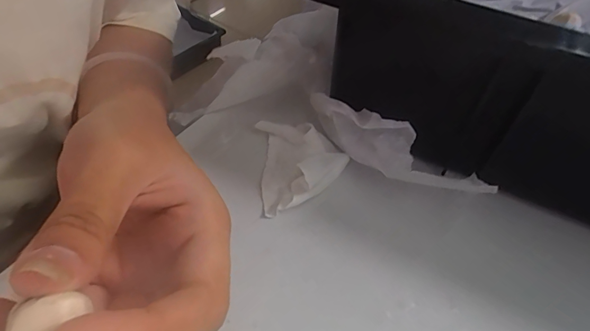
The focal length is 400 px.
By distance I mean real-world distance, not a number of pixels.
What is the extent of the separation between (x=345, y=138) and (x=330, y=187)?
0.086ft

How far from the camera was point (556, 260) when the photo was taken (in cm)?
21.0

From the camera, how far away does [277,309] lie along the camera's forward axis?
0.168m

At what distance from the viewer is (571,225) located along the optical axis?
0.196 m

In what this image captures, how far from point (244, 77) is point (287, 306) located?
0.148m

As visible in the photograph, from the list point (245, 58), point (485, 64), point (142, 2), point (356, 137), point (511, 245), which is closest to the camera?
point (485, 64)

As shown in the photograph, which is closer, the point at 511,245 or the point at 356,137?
the point at 356,137

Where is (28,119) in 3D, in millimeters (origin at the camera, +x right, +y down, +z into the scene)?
(-141, -25, 213)

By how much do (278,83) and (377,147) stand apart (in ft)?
0.317

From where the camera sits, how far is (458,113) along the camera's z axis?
198 mm

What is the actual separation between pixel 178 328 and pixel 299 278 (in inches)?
3.24

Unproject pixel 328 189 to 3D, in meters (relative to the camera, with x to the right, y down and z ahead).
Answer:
(0.017, 0.012, 0.204)

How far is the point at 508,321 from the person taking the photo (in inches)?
6.53

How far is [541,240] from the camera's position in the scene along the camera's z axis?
0.684 feet

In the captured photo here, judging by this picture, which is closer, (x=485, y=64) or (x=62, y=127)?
(x=485, y=64)

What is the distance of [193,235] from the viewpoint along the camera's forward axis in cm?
13.0

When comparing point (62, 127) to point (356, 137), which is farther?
point (62, 127)

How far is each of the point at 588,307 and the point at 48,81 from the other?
0.309 metres

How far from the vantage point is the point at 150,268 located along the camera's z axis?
139 millimetres

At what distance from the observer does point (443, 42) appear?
179 millimetres

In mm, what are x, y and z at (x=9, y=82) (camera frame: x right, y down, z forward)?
(-140, -41, 197)

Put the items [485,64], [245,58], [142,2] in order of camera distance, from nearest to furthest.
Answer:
[485,64] → [245,58] → [142,2]
